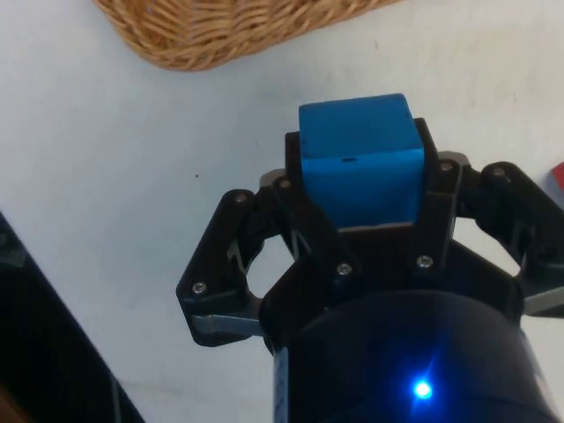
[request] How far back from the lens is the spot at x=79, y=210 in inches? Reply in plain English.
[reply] The depth is 18.1 inches.
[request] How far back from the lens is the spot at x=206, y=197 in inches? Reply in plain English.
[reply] The camera is 17.4 inches from the spot at x=206, y=197.
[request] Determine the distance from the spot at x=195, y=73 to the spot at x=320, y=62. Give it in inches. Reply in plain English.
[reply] Roughly 3.4 inches.
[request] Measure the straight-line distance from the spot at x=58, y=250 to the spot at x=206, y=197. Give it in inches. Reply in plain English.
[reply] Around 6.2 inches, point to point.
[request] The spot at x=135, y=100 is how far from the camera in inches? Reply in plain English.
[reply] I'd say 15.2 inches.
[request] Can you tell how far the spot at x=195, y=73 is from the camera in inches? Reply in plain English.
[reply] Somewhere near 14.6 inches.
